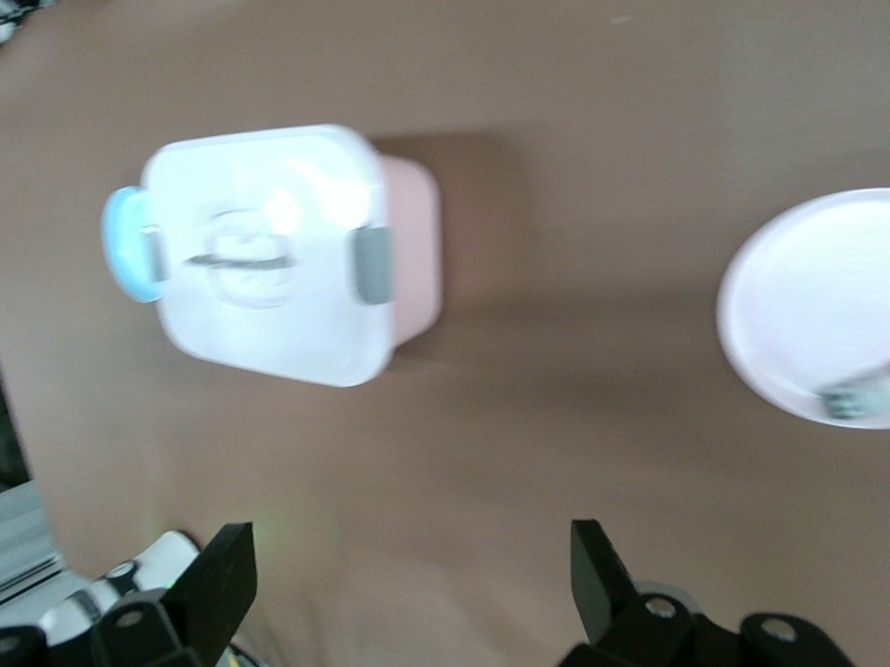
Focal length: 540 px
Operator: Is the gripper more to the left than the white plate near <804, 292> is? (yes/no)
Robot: Yes
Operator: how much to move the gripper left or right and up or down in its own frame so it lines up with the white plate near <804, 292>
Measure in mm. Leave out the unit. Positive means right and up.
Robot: (301, 63)
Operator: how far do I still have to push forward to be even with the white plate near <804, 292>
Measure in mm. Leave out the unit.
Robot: 273
